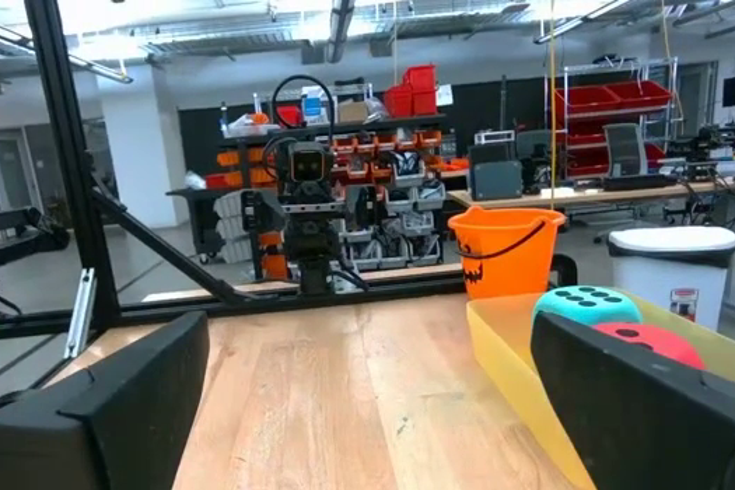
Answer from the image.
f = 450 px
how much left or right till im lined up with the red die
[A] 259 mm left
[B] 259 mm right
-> B
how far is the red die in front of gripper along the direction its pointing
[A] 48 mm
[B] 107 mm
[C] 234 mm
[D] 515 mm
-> C
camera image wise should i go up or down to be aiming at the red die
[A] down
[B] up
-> A
